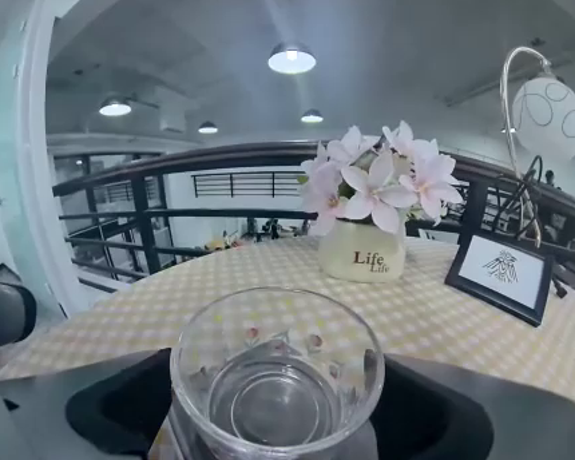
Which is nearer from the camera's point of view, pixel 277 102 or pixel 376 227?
pixel 376 227

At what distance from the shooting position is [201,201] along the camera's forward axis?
592.2cm

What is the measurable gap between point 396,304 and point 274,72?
4.354 meters

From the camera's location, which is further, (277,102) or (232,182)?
(232,182)

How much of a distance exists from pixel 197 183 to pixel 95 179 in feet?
18.370

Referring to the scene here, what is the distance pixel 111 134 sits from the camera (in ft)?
10.511

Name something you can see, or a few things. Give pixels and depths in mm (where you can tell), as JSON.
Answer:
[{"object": "lamp", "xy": [546, 119]}, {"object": "flower pot", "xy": [361, 248], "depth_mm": 242}]

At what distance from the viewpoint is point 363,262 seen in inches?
9.64

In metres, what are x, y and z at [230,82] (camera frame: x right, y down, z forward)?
(-1.020, -2.903, 3.456)

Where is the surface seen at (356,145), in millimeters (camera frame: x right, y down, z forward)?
(75, -93, 214)

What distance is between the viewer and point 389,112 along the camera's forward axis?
4056 mm

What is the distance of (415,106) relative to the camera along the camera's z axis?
3738mm

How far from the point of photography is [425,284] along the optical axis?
0.251 m

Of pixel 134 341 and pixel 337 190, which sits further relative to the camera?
pixel 337 190

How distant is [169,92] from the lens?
3.204 metres

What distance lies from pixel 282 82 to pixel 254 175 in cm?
265.6

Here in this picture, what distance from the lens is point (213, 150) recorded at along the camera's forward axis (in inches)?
25.80

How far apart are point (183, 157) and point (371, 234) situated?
0.699m
